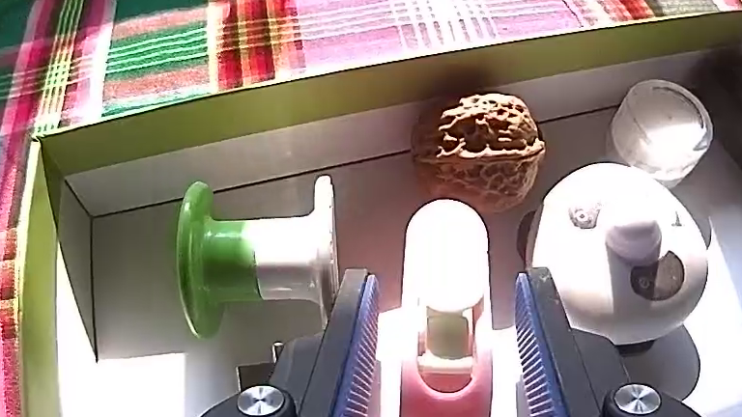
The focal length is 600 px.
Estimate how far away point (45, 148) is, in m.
0.113
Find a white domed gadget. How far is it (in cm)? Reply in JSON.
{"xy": [625, 252], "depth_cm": 12.6}
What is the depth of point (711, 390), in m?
0.125
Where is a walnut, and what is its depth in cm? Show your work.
Position in the image: (480, 147)
Opposite edges: (418, 172), (541, 138)
Size in pixels = sqrt((541 - 418)^2 + (172 - 138)^2) = 128 px
Real size ≈ 3.0 cm
Depth = focal length * real size / size in pixels = 600 * 3.0 / 128 = 14.1 cm
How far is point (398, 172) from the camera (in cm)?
15.5
